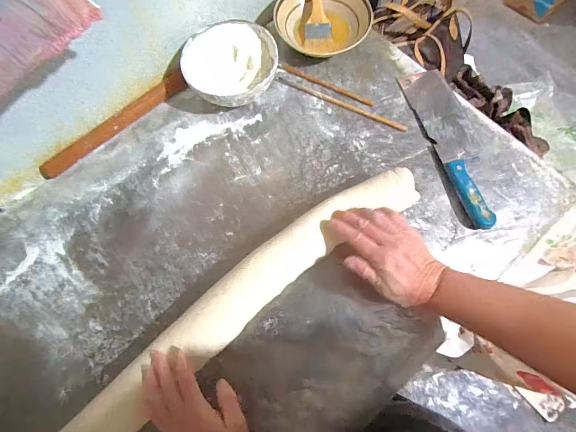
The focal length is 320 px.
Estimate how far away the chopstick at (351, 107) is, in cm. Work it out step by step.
Edge pixels: (281, 80), (406, 130)
Physical size across the line of sight ≈ 23.1 cm
Apparent size = √((406 − 281)² + (130 − 80)²) = 135 px
Distance = focal length × physical size / apparent size = 320 × 23.1 / 135 = 54.8 cm
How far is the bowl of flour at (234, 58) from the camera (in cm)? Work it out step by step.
Edge pixels: (179, 63), (278, 63)
Physical size across the line of sight ≈ 16.7 cm
Apparent size = 278 − 179 = 99 px
Distance = focal length × physical size / apparent size = 320 × 16.7 / 99 = 54.0 cm
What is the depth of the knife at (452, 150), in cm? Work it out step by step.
Edge pixels: (416, 73), (494, 225)
Physical size across the line of sight ≈ 27.1 cm
Apparent size = √((494 − 416)² + (225 − 73)²) = 171 px
Distance = focal length × physical size / apparent size = 320 × 27.1 / 171 = 50.7 cm
